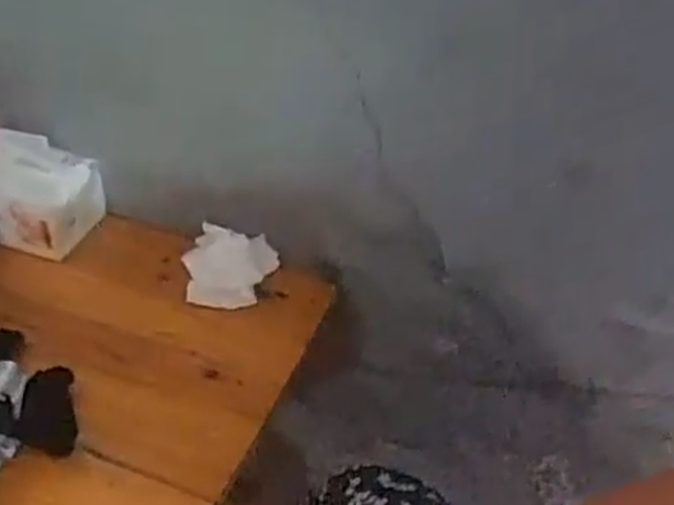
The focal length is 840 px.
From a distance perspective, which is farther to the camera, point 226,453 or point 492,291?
point 492,291

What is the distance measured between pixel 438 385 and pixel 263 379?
215mm

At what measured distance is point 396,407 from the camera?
2.945 ft

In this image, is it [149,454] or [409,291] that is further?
[409,291]

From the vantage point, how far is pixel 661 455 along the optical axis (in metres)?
0.797

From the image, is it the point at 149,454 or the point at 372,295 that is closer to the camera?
the point at 149,454

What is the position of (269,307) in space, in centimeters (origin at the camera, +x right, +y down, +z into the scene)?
(-6.2, 5.2, 78.8)

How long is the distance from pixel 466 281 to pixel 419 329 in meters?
0.090

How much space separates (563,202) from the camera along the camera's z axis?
67.1cm

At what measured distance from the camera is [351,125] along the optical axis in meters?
0.677

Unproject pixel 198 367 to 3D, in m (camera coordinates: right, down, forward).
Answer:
(-0.119, 0.099, 0.727)

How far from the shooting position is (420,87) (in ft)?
2.103

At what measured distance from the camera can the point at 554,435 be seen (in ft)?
2.763

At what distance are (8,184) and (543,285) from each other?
1.604 feet

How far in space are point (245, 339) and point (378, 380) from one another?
0.608 ft

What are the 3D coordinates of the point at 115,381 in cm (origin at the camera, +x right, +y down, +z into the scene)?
(-18.5, 10.9, 71.3)

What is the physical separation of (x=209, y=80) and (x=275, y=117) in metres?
0.067

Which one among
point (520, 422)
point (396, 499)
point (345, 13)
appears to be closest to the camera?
point (345, 13)

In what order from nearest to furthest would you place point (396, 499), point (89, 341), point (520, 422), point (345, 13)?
1. point (345, 13)
2. point (396, 499)
3. point (89, 341)
4. point (520, 422)

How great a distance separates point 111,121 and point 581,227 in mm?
393

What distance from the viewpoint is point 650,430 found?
0.788 m

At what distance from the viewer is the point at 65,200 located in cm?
78.6

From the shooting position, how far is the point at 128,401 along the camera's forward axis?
2.297 ft
